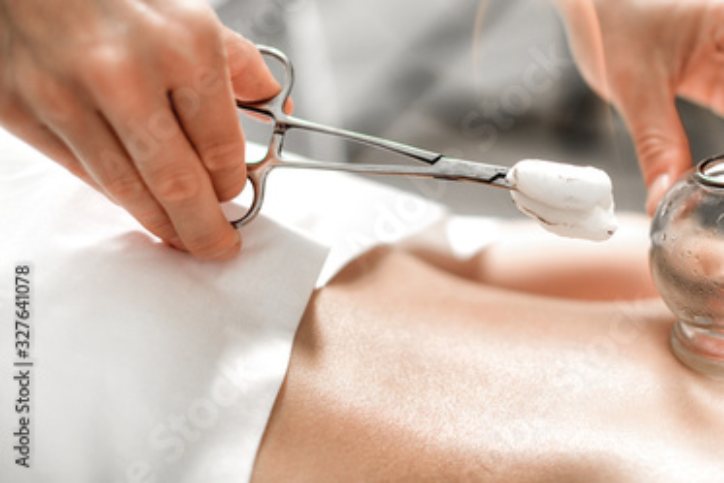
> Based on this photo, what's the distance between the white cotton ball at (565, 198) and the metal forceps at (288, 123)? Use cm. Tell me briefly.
Roughly 10.7 cm in a straight line.
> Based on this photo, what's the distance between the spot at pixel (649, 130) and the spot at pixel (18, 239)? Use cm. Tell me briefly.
Roughly 25.1 cm in a straight line.
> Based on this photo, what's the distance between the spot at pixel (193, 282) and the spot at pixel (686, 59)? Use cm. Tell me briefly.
Roughly 24.1 cm in a straight line.
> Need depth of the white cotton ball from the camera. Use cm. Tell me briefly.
Around 51.5 cm.
